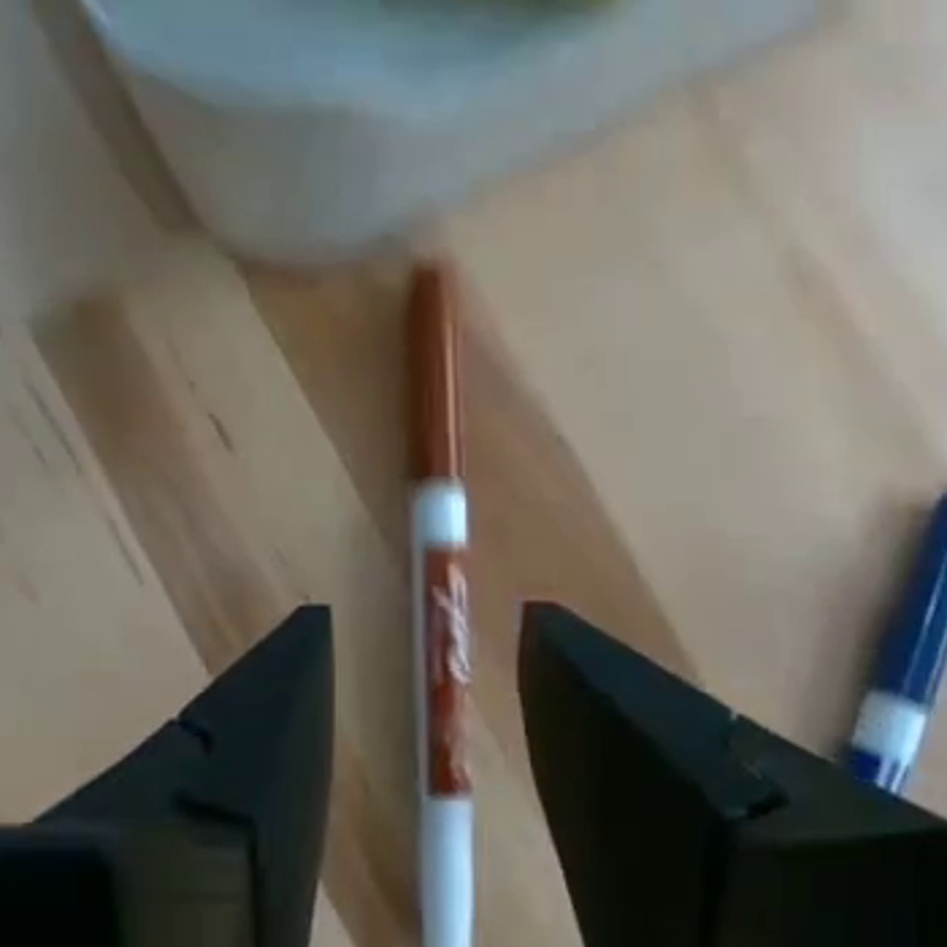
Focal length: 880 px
To hide the blue marker @ [918, 637], which half of the photo should you cover, the right or left?
(A) right (B) left
-> (A) right
Is the list [the brown-capped white marker @ [436, 610], the blue marker @ [918, 637]] already sorted by image x from smallest to largest, with x growing rightward?
(A) no (B) yes
-> (B) yes
